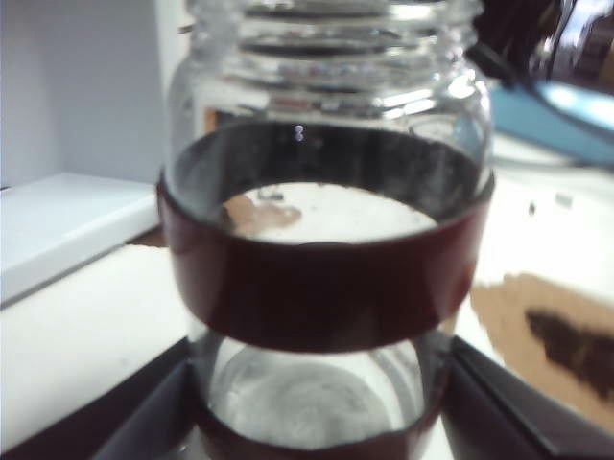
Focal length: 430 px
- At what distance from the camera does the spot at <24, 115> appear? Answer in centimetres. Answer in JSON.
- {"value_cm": 18.8}
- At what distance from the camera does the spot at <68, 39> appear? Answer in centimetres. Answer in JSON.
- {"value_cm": 17.7}
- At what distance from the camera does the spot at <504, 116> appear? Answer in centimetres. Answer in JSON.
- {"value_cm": 43.5}
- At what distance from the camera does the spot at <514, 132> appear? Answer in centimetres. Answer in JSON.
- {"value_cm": 42.9}
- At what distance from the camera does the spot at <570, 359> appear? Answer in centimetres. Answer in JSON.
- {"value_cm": 20.5}
